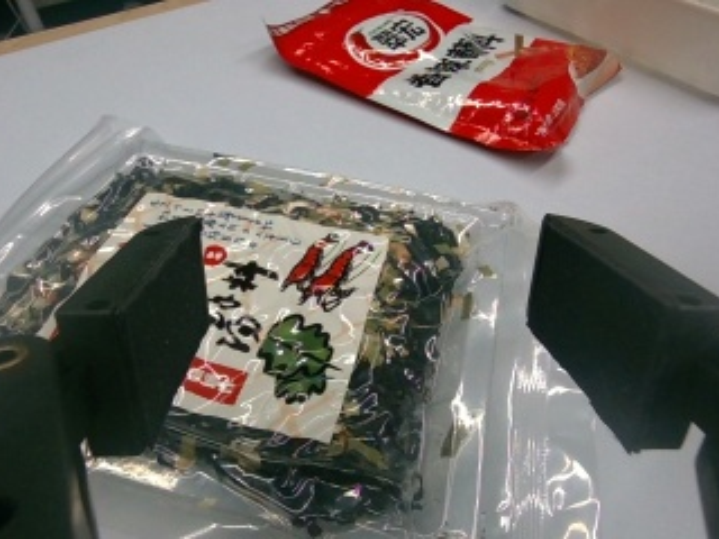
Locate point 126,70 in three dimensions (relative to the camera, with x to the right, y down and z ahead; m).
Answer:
(-0.163, -0.139, 0.331)

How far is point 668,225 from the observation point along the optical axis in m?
0.25

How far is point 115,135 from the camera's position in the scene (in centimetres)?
27.1

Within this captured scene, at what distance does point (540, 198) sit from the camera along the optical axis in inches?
10.25

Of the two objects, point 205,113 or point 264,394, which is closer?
point 264,394

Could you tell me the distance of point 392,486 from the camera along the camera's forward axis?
0.477ft

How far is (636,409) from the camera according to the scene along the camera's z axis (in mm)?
81

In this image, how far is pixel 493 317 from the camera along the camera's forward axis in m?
0.20

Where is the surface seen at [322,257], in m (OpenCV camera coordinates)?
(-0.016, -0.005, 0.207)

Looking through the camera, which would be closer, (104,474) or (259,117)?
(104,474)

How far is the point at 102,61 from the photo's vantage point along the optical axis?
1.117ft

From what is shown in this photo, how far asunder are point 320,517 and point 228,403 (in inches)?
1.83

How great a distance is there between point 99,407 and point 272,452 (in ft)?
0.27

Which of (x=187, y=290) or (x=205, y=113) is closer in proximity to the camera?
(x=187, y=290)

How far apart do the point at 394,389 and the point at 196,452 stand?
0.07 m

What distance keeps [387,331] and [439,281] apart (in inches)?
1.41

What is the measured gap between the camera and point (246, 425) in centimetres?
15.2

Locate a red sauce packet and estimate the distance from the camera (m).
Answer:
(448, 61), 0.339 m
